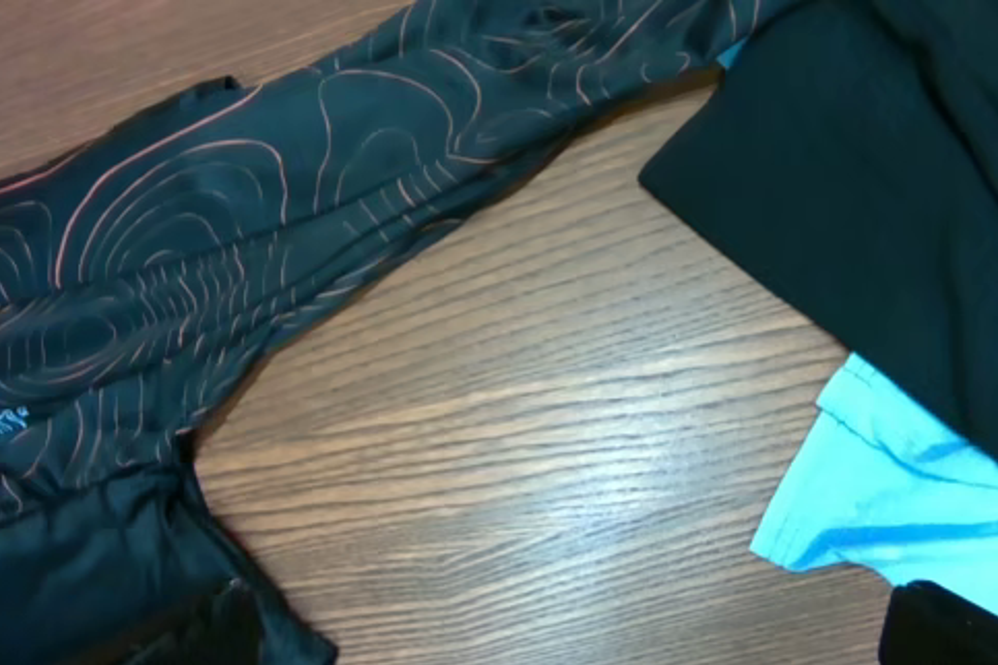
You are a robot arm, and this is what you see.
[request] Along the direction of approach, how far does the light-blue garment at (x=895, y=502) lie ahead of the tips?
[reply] About 6.6 in
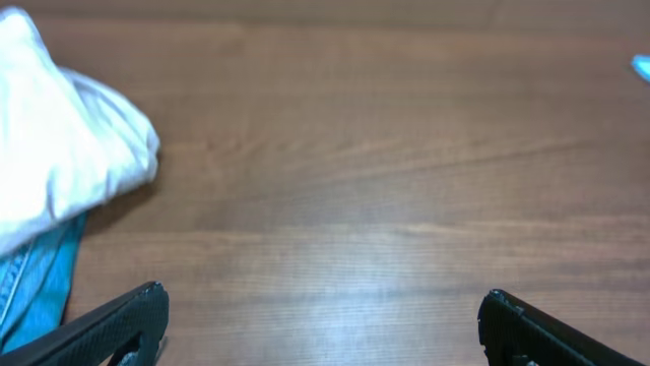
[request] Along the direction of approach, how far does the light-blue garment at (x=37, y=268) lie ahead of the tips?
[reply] About 6.3 in
